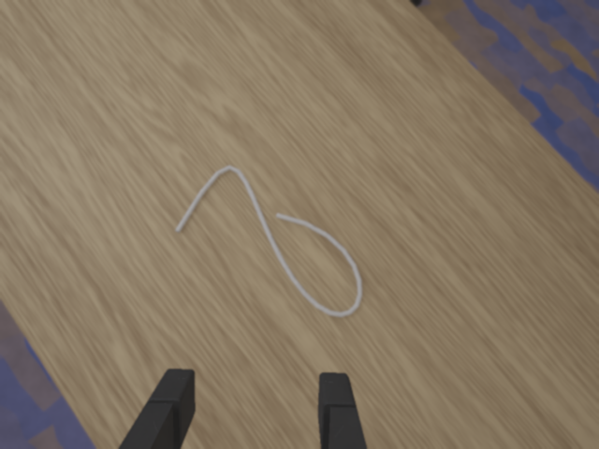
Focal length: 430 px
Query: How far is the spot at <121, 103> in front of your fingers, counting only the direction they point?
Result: Approximately 34.6 cm
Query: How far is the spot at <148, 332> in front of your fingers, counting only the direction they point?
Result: Approximately 24.3 cm
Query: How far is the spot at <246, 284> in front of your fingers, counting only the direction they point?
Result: Approximately 27.3 cm
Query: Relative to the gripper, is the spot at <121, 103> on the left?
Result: Yes
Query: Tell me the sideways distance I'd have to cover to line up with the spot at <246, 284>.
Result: 3.4 cm to the left
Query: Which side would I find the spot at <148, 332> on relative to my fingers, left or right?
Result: Left
